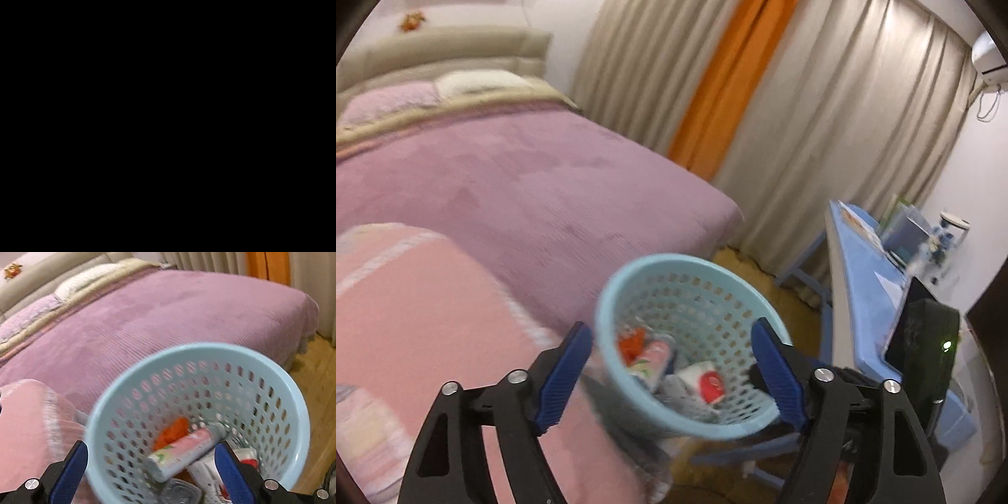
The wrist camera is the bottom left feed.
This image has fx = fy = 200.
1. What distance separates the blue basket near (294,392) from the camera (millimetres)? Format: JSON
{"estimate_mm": 182}
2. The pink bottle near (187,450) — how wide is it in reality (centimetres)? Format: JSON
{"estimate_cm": 4.5}
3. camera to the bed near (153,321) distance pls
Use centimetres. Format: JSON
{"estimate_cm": 78.8}
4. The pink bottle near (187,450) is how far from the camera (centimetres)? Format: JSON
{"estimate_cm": 31.2}
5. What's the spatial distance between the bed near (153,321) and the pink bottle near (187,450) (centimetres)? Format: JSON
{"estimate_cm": 62.1}
